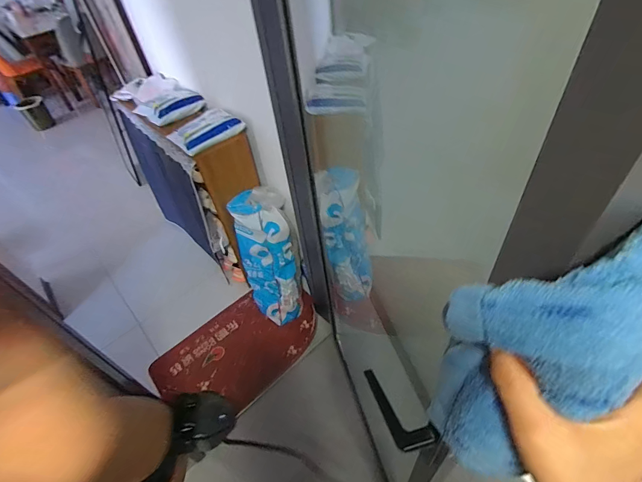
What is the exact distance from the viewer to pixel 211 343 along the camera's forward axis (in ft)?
5.394

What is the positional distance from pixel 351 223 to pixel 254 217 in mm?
407

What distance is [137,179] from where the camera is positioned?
2458 millimetres

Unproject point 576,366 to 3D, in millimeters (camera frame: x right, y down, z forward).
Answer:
(114, 56, 155)

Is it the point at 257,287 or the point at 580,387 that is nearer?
the point at 580,387

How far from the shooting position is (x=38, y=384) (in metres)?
0.126

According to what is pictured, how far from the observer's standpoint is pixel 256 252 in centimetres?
151.0

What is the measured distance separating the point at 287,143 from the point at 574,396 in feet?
3.279

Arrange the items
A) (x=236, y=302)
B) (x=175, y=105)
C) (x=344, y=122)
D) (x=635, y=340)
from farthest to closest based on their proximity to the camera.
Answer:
(x=236, y=302) > (x=175, y=105) > (x=344, y=122) > (x=635, y=340)

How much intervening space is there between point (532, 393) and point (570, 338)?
55 millimetres

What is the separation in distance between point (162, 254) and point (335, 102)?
1.421m

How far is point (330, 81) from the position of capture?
143.9 cm

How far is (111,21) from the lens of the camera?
1.880 meters

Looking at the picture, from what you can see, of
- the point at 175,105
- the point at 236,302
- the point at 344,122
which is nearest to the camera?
the point at 344,122

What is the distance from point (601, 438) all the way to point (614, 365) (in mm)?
50

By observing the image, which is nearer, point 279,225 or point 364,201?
point 279,225

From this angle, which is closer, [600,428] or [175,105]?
[600,428]

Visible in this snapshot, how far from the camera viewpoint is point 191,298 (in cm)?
213.4

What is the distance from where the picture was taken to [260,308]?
1.716 m

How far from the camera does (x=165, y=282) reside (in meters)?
2.055

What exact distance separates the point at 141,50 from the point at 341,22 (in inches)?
42.23

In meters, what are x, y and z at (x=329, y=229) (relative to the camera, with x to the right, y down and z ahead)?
(0.037, -0.050, 1.489)

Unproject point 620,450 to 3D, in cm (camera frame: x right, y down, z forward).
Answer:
(14.4, 10.1, 16.8)
